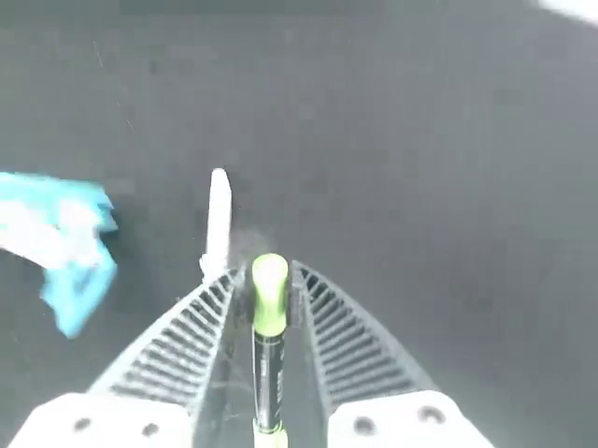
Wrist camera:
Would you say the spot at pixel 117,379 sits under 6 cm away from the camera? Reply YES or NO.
NO
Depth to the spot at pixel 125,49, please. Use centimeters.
Roughly 33.1 cm
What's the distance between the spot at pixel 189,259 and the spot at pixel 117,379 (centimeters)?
Roughly 22.1 cm
